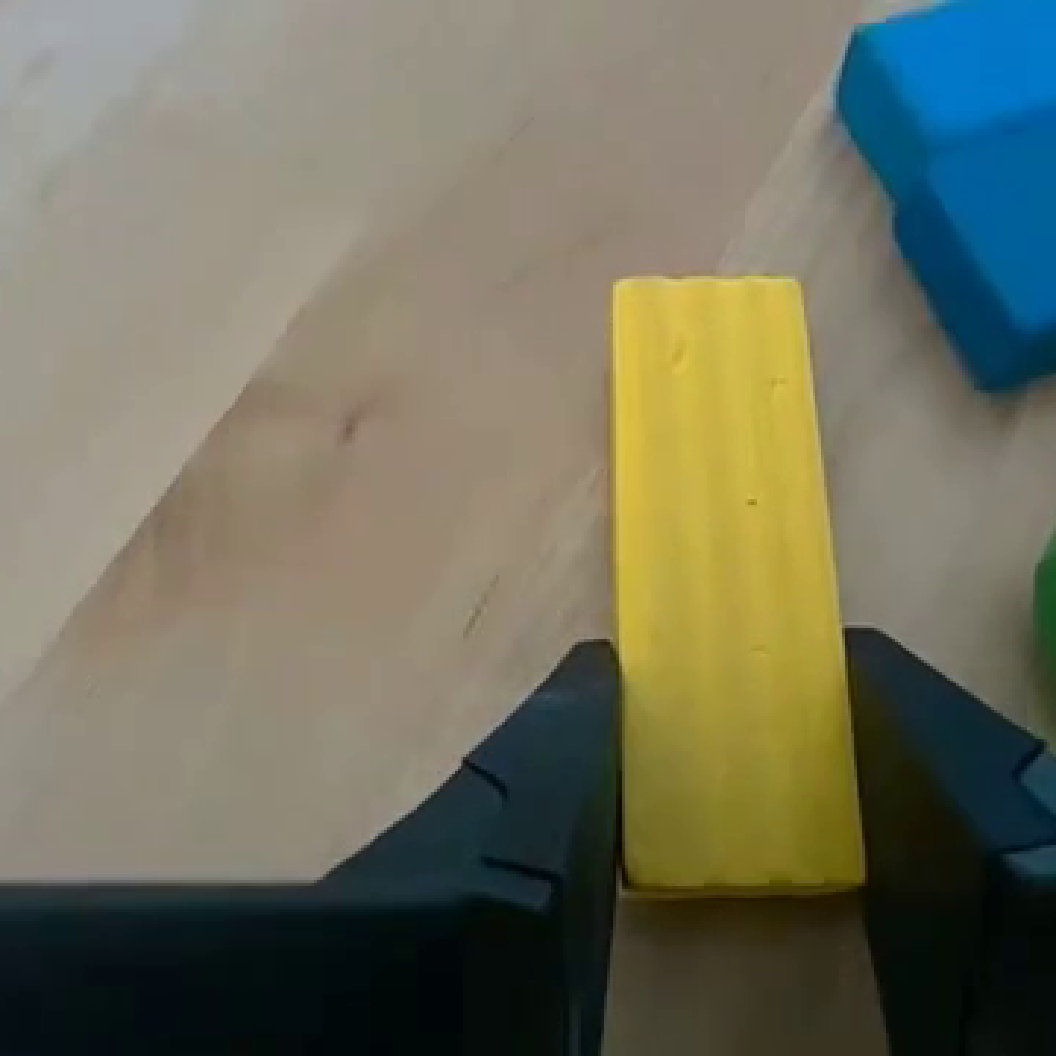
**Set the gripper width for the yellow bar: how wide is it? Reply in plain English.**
Side to side, the width of the yellow bar is about 23 mm.

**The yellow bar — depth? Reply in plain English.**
The distance between the camera and the yellow bar comes out to 101 mm.

